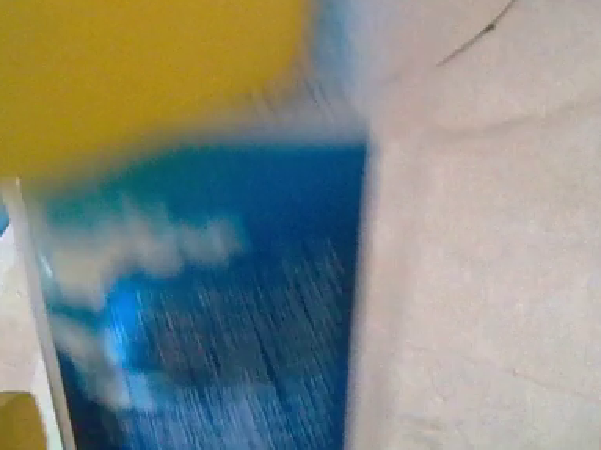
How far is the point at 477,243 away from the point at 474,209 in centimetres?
2.3

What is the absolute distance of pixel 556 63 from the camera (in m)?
0.375

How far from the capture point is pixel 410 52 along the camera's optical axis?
39.7 centimetres

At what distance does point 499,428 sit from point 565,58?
22.5 cm

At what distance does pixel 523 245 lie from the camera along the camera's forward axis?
33.7 centimetres

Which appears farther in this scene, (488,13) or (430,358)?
(488,13)

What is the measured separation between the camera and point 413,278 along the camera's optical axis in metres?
0.366

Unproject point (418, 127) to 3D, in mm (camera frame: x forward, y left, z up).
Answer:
(413, -80, 66)

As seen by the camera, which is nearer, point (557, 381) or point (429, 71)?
point (557, 381)

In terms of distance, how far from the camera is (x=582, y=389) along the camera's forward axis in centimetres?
29.1

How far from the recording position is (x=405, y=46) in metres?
0.391

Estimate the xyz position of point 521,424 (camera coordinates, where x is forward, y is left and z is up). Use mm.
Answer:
(300, -107, -96)

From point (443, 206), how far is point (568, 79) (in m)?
0.108

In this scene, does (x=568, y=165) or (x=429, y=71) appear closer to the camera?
(x=568, y=165)

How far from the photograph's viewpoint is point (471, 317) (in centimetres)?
33.7

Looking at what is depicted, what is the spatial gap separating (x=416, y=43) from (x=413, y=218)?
114 mm

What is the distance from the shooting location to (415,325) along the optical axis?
1.155 feet
